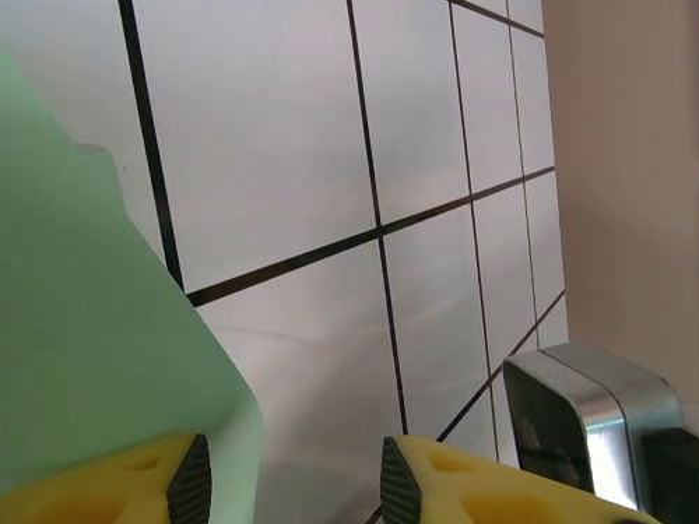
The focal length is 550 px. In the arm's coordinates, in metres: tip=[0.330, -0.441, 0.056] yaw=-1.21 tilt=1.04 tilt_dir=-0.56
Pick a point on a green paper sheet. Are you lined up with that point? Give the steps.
Green paper sheet: at (0, 262)
Spot straight below the gripper: (222, 445)
Offset right in the image ≈ -0.035 m
Offset up in the image ≈ 0.034 m
Image right, in the arm's axes = (cos(yaw), sin(yaw)) = (cos(-1.21), sin(-1.21)) = (0.353, -0.936)
Image up, in the arm's axes = (-sin(yaw), cos(yaw)) = (0.936, 0.353)
Move = offset right × image right + offset up × image up = -0.035 × (0.353, -0.936) + 0.034 × (0.936, 0.353) = (0.019, 0.045) m
New position = tip + move = (0.330, -0.441) + (0.019, 0.045) = (0.349, -0.396) m
Length of the move = √(0.019² + 0.045²) = 0.049 m
Lined up (within 0.02 m)? 0.049 ≥ 0.02, so no
